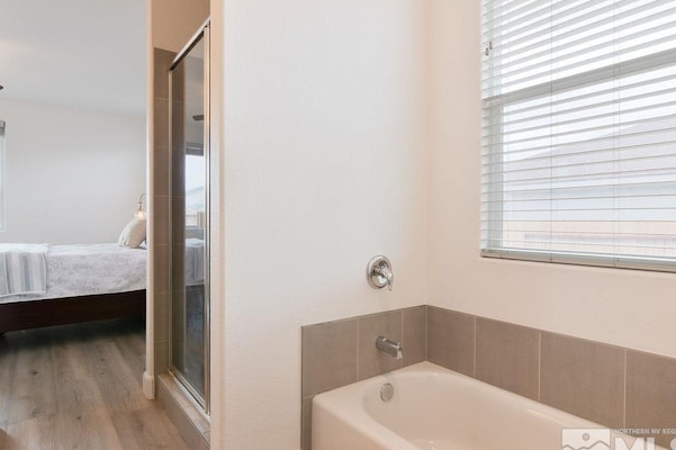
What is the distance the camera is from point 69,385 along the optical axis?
8.34 feet

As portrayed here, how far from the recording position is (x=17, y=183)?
5.22 m

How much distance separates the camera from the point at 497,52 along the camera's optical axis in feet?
5.49

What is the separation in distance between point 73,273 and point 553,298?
3.69 m

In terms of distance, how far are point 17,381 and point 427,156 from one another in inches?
118

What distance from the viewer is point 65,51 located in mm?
3680

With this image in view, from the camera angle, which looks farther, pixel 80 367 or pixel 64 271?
pixel 64 271

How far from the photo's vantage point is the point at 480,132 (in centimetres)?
172

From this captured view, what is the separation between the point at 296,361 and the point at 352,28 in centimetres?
142

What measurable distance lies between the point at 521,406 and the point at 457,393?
29 cm

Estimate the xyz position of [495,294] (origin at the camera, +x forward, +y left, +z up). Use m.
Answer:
(1.67, -0.68, -0.30)

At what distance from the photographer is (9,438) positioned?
1924 mm

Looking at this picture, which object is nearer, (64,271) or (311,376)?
(311,376)

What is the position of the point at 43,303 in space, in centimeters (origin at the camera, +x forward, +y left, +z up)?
(326, 249, -66)

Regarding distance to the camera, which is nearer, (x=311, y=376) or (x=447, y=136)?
(x=311, y=376)

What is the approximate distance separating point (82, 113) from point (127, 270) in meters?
3.41

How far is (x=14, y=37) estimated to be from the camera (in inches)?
134

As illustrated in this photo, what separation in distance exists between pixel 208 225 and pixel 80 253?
254 cm

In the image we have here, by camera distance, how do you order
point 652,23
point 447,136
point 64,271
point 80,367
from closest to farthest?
point 652,23 → point 447,136 → point 80,367 → point 64,271

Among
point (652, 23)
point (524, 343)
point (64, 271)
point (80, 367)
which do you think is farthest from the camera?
point (64, 271)

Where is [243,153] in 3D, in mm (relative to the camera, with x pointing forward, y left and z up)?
(1396, 341, 257)

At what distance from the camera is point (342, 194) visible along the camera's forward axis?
5.42ft

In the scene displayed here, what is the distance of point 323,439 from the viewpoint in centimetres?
147
